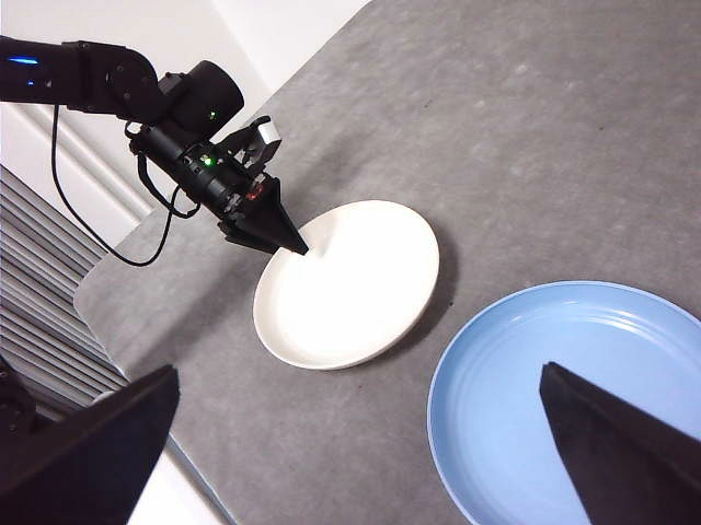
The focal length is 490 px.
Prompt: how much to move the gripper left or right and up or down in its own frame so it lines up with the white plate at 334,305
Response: Left by 2.5cm / down by 14.6cm

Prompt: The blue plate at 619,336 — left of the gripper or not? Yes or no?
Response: No

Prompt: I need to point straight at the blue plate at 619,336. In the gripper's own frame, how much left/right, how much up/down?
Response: Right by 18.6cm / down by 10.8cm

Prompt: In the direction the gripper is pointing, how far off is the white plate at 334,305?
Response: About 33.5cm

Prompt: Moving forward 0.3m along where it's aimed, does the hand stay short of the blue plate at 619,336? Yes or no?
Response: No

